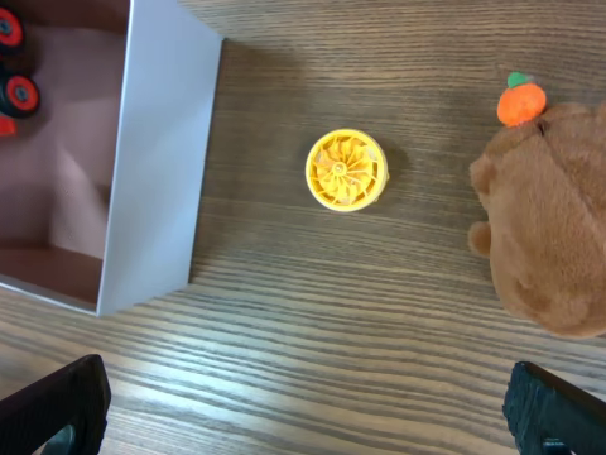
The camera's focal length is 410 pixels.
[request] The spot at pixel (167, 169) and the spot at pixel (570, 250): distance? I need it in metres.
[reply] Around 0.228 m.
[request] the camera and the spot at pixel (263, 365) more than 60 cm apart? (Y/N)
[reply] N.
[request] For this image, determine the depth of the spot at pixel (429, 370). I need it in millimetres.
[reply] Roughly 270 mm.
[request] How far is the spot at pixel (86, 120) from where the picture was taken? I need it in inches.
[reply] The depth is 13.4 in.
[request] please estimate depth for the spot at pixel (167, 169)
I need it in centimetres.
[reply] About 26.9 cm.
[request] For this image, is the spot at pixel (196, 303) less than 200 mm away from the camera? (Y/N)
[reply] N.
